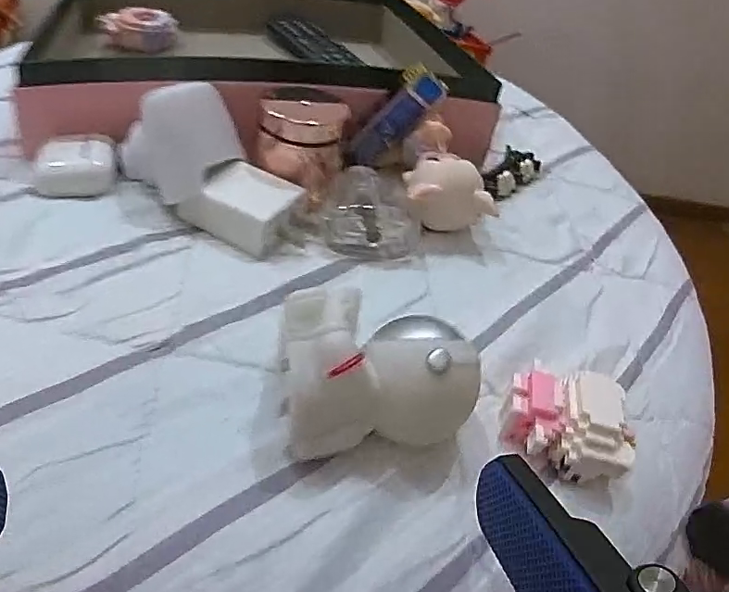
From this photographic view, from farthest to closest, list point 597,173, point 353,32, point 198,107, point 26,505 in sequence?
point 353,32 > point 597,173 > point 198,107 > point 26,505

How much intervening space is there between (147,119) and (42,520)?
182 mm

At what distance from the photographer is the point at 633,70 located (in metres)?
1.609

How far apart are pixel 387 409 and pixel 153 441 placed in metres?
0.076

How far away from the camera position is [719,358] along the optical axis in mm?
1525

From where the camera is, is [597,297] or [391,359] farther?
[597,297]

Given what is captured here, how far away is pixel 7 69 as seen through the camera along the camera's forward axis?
35.0cm

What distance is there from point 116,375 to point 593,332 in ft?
0.709

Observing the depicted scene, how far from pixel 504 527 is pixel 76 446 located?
0.133 m

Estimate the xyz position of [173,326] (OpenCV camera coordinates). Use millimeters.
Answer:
(-73, 12, 210)

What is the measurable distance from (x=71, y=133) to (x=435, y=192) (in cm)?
19.5

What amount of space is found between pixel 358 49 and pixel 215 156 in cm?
28.5

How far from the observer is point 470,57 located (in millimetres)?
357

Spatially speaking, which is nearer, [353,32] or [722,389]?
[353,32]

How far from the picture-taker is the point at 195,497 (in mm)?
161

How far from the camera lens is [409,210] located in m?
0.287

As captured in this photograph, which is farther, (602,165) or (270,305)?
(602,165)

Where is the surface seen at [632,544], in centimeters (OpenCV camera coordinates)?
(10.8, 9.2, 18.8)

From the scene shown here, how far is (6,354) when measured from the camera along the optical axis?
0.178m

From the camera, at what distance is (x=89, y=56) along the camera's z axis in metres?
0.378

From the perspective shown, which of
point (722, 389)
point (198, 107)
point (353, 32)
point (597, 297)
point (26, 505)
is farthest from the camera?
point (722, 389)

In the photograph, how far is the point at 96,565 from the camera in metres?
0.138

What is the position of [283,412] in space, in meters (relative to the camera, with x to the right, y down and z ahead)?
(-0.027, 0.040, 0.193)
